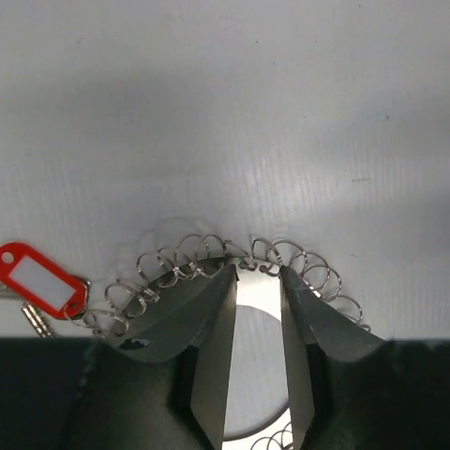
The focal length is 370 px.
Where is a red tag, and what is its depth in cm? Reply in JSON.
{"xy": [24, 269], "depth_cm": 17.9}
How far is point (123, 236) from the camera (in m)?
0.184
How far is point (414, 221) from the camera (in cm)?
21.1
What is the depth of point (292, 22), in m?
0.181
